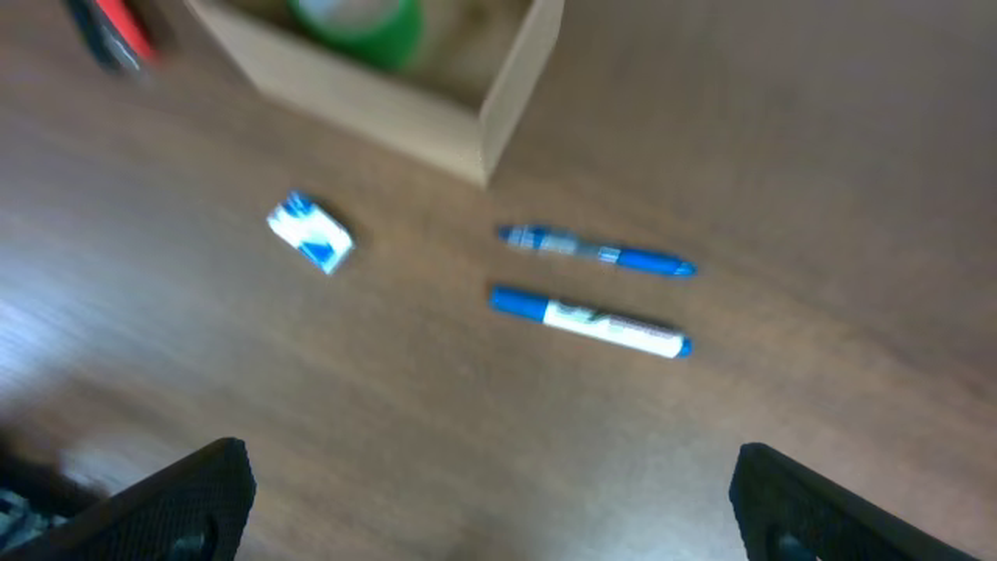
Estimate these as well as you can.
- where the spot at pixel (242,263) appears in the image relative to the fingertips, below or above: above
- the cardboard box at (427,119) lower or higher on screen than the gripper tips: higher
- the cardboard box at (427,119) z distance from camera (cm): 29.7
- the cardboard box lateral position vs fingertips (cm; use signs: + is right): -4.1
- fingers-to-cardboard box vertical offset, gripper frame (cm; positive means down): -3.3
